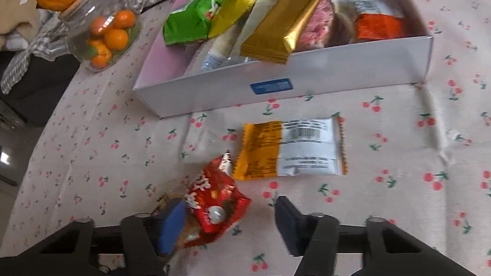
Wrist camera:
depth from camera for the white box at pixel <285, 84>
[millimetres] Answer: 198
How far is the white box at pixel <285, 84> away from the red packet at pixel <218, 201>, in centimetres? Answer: 10.0
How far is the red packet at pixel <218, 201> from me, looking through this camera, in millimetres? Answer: 154
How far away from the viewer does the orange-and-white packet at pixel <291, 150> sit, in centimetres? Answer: 16.9
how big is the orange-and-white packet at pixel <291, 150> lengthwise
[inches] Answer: 2.8
